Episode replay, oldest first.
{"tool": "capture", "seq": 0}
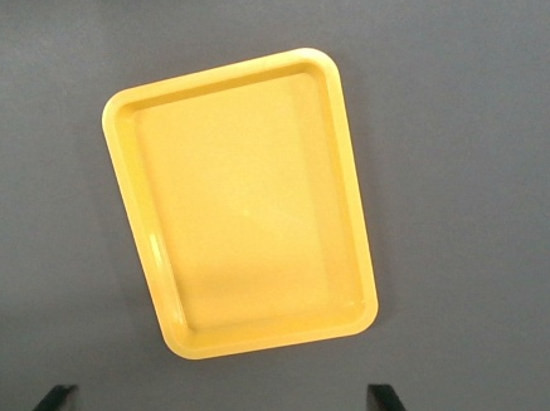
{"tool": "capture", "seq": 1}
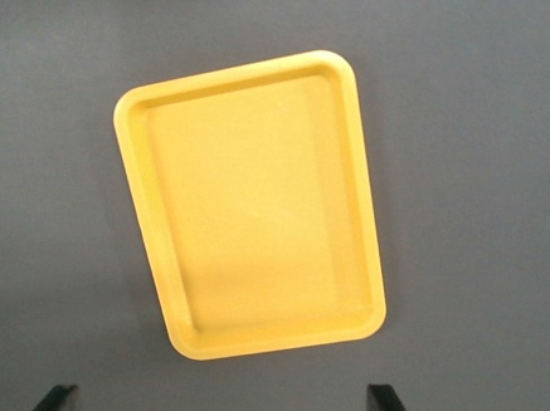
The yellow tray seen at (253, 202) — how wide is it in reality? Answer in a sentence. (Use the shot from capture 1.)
The real-world width of the yellow tray seen at (253, 202) is close to 10.5 inches.

